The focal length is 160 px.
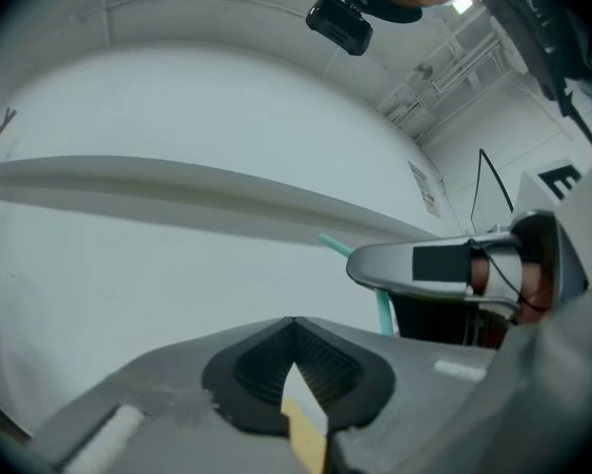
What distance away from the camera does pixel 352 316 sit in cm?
64.8

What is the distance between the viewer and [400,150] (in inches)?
47.44

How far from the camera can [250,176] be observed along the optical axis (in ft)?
1.56

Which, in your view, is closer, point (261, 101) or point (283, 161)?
point (283, 161)

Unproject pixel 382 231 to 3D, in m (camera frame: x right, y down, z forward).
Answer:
(0.527, -0.031, 0.911)

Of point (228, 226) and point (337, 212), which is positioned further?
point (337, 212)

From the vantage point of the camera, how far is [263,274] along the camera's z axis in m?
0.55

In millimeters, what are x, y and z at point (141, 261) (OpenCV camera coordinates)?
(-498, 82, 382)

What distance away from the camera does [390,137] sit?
1.23m

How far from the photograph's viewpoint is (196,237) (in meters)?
0.48

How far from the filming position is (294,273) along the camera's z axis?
1.969 feet

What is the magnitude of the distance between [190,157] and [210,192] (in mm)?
166

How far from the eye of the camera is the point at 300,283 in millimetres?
597

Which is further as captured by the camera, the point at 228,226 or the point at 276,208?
the point at 276,208

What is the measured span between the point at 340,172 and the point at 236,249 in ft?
1.78

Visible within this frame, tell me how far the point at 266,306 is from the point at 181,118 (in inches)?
30.55

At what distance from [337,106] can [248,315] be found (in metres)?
1.40
